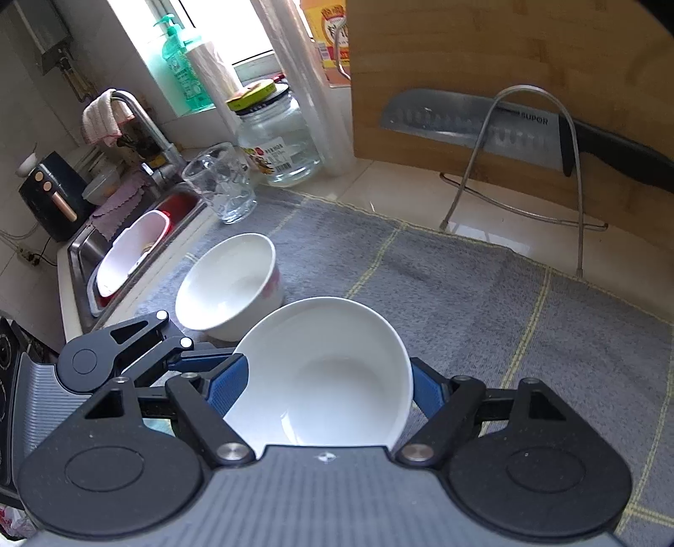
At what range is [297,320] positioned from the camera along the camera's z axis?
0.164 metres

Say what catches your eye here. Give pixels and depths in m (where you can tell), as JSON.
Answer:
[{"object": "glass", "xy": [219, 185]}, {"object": "plain white bowl", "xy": [329, 349], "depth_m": 0.161}, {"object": "flowered bowl", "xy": [228, 282], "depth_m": 0.320}, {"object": "jar", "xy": [278, 139], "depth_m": 0.386}, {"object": "sink", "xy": [87, 255], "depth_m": 0.753}]

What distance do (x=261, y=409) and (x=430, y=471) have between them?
116 millimetres

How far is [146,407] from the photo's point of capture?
0.075m

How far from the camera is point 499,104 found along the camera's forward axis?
186mm

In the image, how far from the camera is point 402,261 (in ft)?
0.930

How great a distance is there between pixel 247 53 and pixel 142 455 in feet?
2.575

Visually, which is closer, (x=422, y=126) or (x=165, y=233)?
(x=422, y=126)

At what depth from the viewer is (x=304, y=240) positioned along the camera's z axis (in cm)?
35.0

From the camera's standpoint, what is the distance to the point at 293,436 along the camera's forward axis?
0.143 m

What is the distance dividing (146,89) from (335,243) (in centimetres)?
78.0

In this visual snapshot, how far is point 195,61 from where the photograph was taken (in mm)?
353

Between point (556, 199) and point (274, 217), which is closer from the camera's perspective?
point (556, 199)

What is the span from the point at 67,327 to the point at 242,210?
44.2 cm

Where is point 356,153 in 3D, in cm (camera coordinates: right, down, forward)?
(3.3, -14.0, 32.0)

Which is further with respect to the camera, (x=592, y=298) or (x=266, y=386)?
(x=592, y=298)

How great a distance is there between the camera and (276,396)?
0.155 m

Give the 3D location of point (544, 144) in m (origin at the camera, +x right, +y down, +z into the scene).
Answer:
(0.166, -0.104, 0.177)
